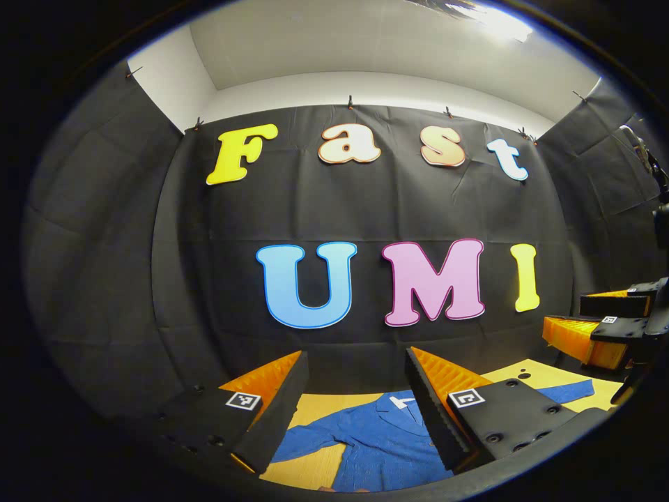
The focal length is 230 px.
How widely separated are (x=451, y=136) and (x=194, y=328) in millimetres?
1423

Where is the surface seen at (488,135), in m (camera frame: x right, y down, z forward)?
(0.745, -0.663, 0.763)

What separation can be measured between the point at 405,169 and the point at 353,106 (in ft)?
1.546

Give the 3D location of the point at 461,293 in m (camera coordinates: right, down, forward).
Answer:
(0.440, 0.166, 0.672)

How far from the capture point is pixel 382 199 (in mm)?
755

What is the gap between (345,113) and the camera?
83.7 centimetres

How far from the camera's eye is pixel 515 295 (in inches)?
25.35

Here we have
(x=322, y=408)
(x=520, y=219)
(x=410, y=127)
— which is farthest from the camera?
(x=410, y=127)

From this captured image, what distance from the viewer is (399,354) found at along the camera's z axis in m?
0.674

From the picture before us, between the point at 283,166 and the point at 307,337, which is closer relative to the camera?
the point at 307,337

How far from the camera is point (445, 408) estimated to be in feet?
0.189

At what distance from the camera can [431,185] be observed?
747 mm

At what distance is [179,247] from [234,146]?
1.768 ft

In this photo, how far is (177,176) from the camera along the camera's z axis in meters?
0.780

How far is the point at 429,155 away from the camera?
2.523 ft

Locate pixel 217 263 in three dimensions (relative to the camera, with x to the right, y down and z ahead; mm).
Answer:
(-441, 49, 757)

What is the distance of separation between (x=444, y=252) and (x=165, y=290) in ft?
3.439

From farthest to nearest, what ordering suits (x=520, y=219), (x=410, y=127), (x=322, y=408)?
(x=410, y=127) → (x=520, y=219) → (x=322, y=408)

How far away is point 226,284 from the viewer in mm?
742

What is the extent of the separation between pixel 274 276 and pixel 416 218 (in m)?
0.539

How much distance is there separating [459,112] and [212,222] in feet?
4.290

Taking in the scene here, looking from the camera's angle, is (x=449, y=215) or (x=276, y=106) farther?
(x=276, y=106)

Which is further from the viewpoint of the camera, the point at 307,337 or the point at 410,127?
the point at 410,127
